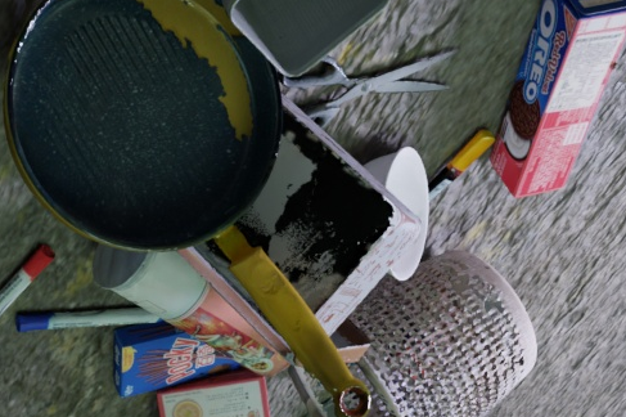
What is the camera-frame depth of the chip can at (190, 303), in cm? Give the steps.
Edge pixels: (94, 254), (287, 362)
Physical span parallel to the image plane: about 20.0 cm
Span in the image = sqrt((287 - 94)^2 + (362 - 254)^2) = 221 px
Focal length: about 1180 px
Depth = focal length * physical span / span in the image = 1180 * 20.0 / 221 = 106.8 cm
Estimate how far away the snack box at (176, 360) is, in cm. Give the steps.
Edge pixels: (116, 389), (238, 362)
Physical span parallel to the image plane: about 12.5 cm
Span in the image = sqrt((238 - 116)^2 + (389 - 362)^2) = 125 px
Depth = focal length * physical span / span in the image = 1180 * 12.5 / 125 = 118.0 cm
